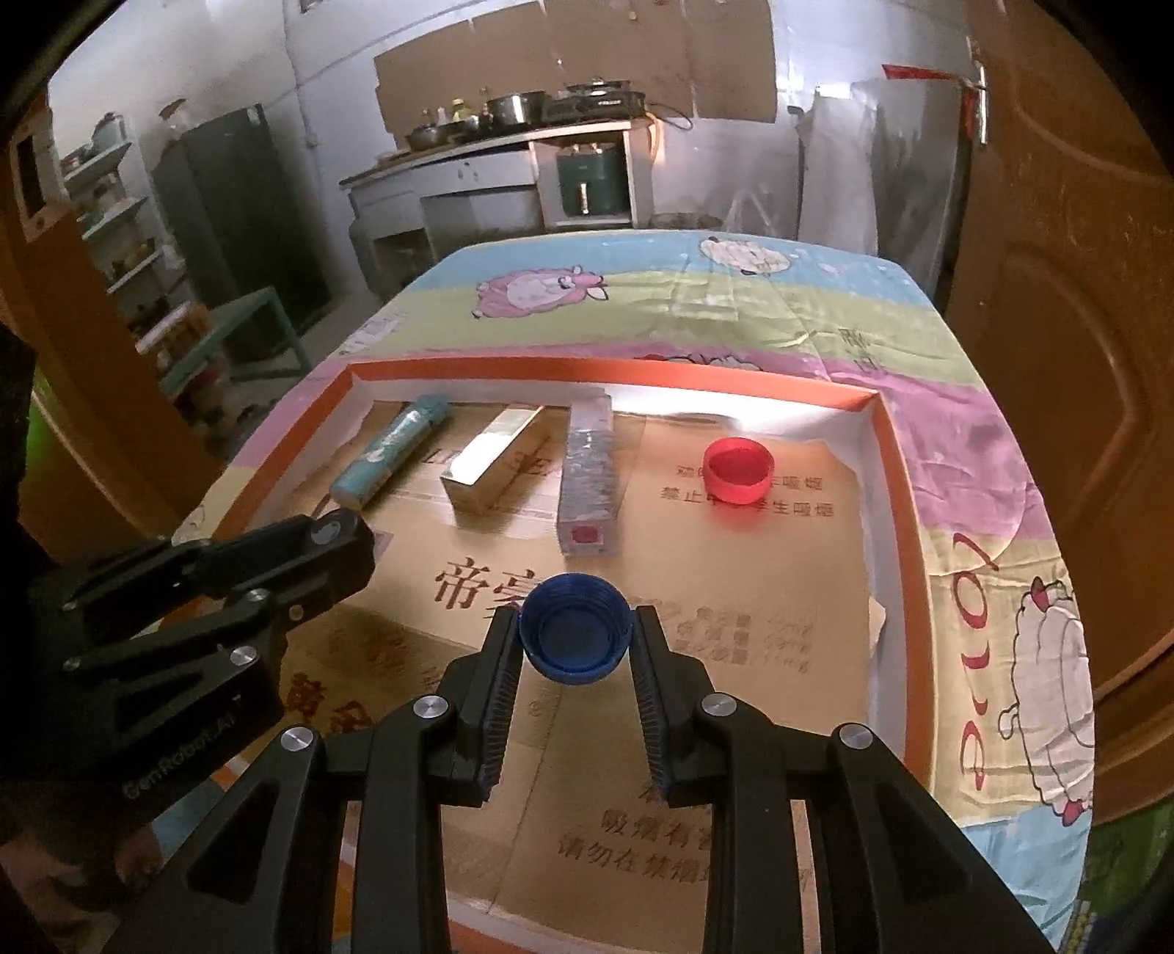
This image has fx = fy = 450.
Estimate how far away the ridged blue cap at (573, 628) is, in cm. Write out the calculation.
Actual size ≈ 3.1 cm
Opposite edges: (555, 681), (593, 575)
Size in the image = sqrt((593 - 555)^2 + (681 - 575)^2) = 113 px
Distance = focal length * actual size / size in the image = 450 * 3.1 / 113 = 12.3 cm
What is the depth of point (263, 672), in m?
0.075
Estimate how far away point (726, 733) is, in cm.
6.7
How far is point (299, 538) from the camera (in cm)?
15.0
